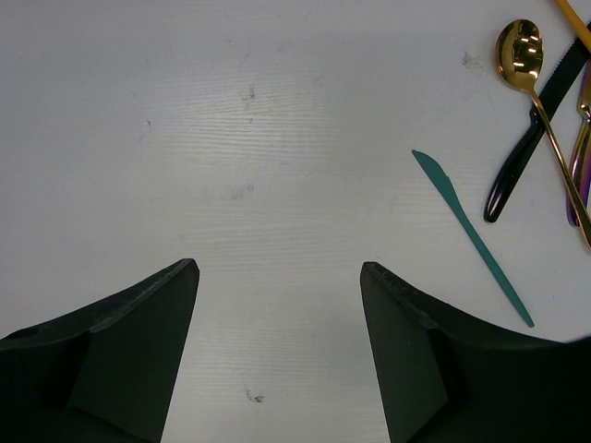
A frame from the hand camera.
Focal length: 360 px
- the spot at pixel (291, 239) depth value: 0.322 m
- the spot at pixel (394, 337) camera range: 0.104 m
- sensor-to-spot at pixel (362, 226) distance: 0.320 m
- the spot at pixel (358, 102) depth value: 0.315 m
- the spot at pixel (554, 100) depth (from camera): 0.309 m
- lens-to-spot at pixel (259, 341) distance: 0.327 m
- the spot at pixel (468, 255) depth (from camera): 0.319 m
